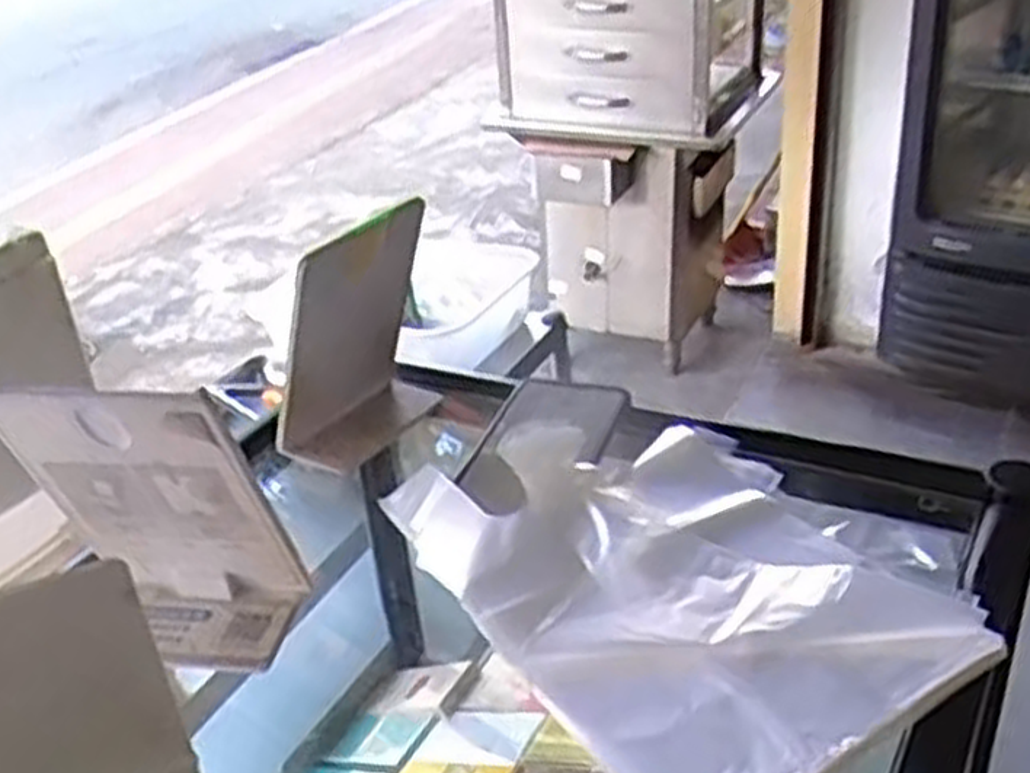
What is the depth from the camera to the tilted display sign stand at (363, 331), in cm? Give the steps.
Edge pixels: (382, 210), (349, 474)
Real size across the line of sight: about 17.3 cm
Apparent size = sqrt((382 - 349)^2 + (474 - 210)^2) = 266 px
Focal length: about 1130 px
Distance from the camera = focal length * real size / apparent size = 1130 * 17.3 / 266 = 73.5 cm
